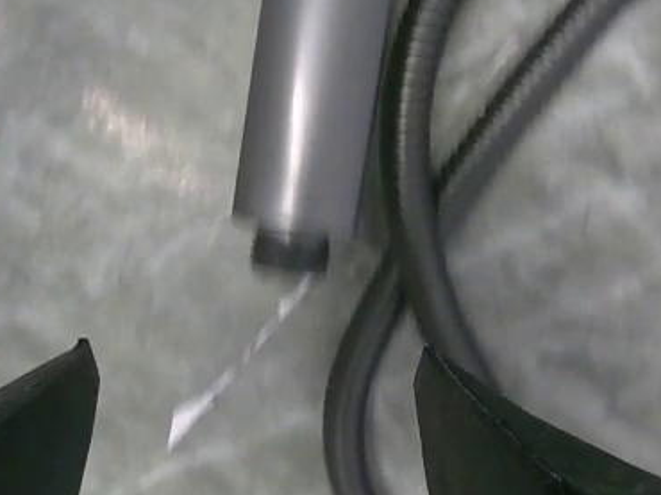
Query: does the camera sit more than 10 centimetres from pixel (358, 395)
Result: yes
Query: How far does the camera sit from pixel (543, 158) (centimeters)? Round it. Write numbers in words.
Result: twenty-one centimetres
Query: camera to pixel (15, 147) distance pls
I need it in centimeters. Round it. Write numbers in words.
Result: twenty-two centimetres
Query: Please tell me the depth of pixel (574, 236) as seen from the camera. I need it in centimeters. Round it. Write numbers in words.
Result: twenty-two centimetres
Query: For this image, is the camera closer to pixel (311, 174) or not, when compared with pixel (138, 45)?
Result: yes
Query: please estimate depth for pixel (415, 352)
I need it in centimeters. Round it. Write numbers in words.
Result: twenty-three centimetres
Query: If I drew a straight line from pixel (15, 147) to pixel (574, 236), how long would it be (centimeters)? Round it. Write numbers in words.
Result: eighteen centimetres
